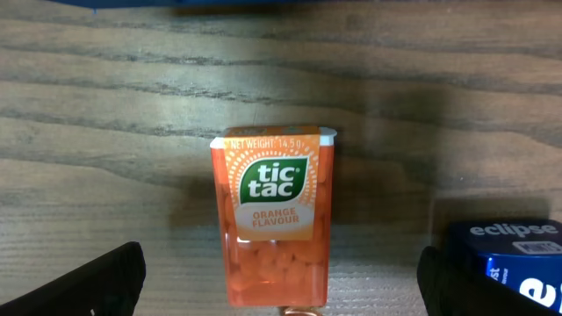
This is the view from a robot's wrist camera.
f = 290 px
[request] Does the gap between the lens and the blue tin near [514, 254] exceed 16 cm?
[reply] nope
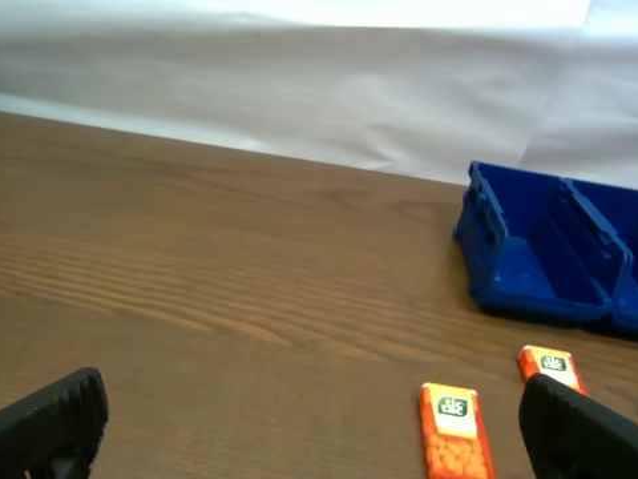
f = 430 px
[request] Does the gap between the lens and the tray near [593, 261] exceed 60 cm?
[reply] nope
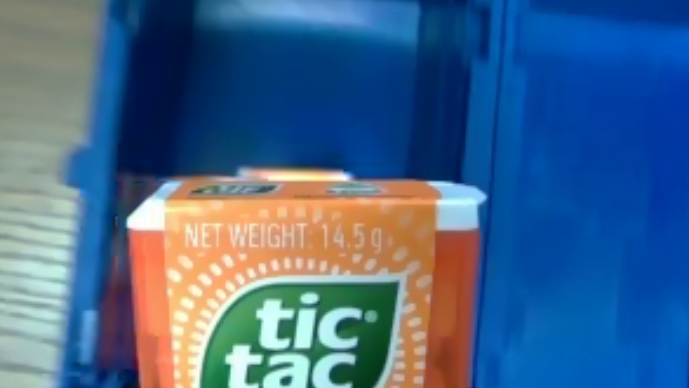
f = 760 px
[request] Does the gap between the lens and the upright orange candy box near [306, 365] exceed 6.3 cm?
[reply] yep
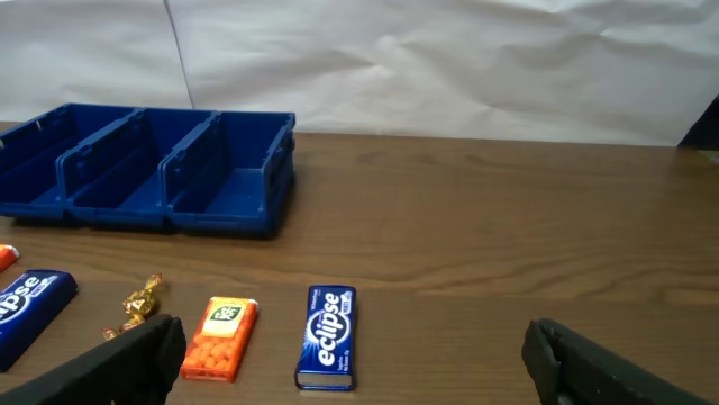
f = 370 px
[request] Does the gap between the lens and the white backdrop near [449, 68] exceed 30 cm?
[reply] yep
